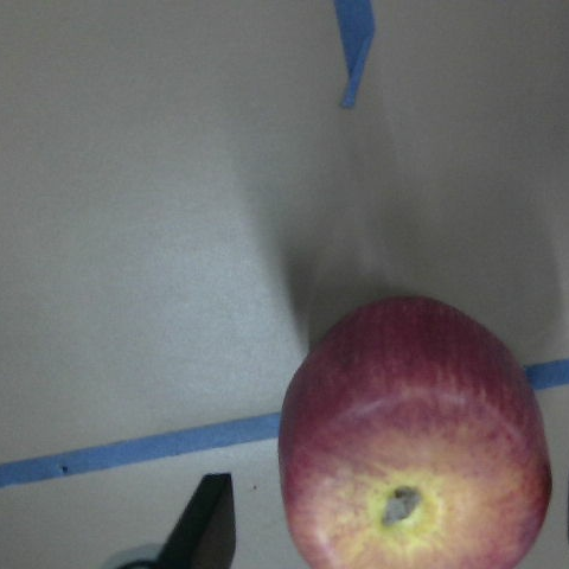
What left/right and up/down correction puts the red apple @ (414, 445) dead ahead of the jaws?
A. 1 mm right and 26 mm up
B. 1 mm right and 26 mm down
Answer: A. 1 mm right and 26 mm up
